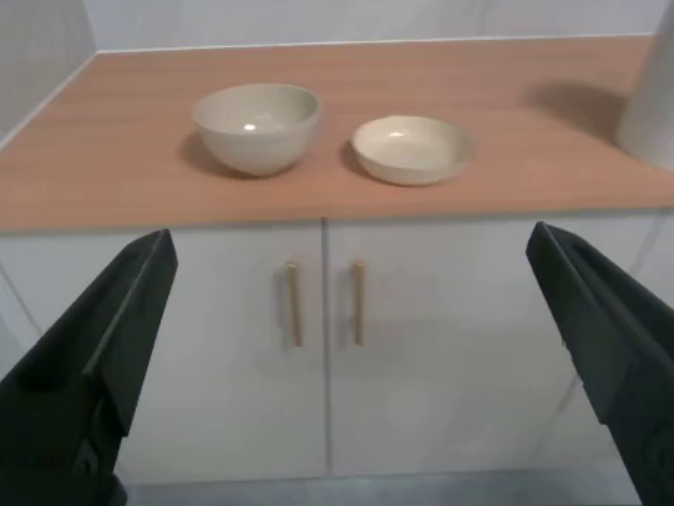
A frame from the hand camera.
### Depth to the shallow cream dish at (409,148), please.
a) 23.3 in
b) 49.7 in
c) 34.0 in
a

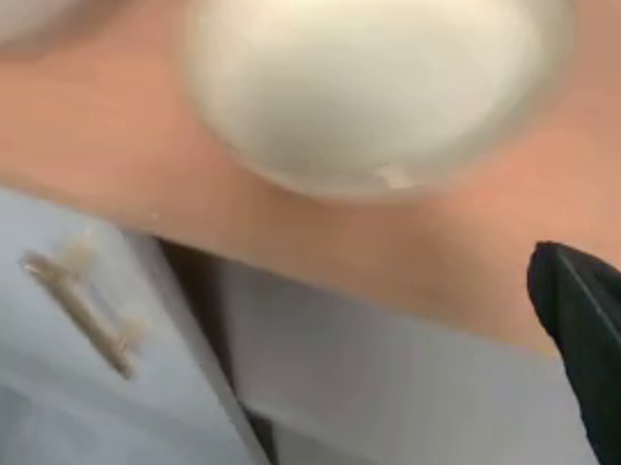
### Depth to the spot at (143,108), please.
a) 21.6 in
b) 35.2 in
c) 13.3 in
c

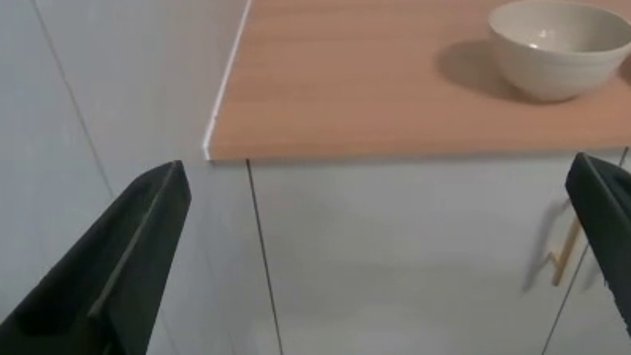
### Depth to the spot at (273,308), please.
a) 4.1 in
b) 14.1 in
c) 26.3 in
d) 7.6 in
c

